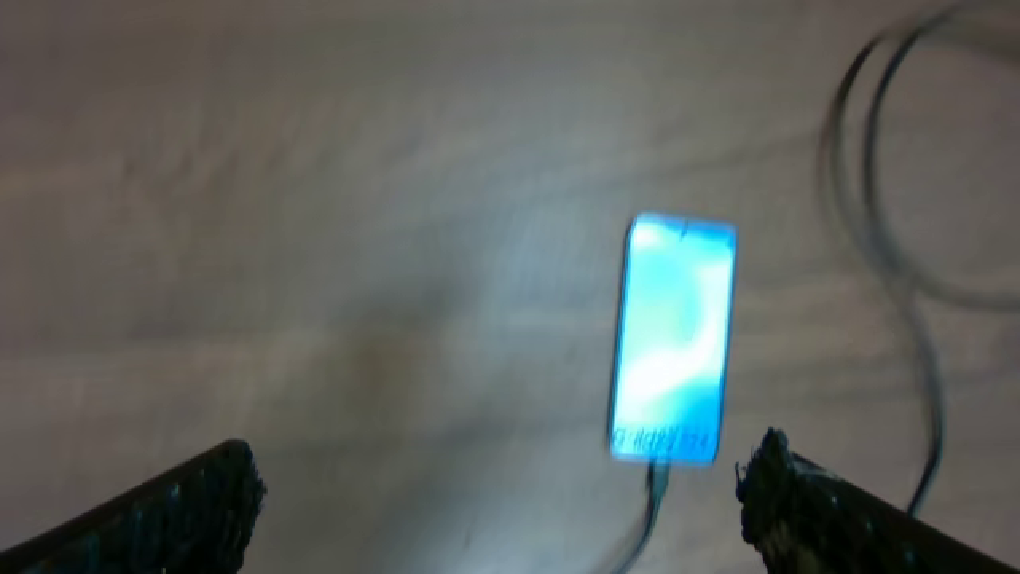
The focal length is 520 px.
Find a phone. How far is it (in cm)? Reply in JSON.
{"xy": [681, 249], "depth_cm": 35.1}
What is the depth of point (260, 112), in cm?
34.0
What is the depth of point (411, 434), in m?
0.336
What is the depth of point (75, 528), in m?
0.062
